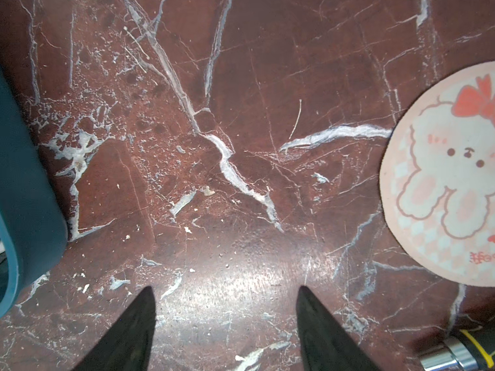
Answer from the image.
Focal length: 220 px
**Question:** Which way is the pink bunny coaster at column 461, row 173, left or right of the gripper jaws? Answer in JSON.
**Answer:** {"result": "right"}

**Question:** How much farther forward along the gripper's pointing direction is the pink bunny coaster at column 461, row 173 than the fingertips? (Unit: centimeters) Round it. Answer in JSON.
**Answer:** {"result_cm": 11}

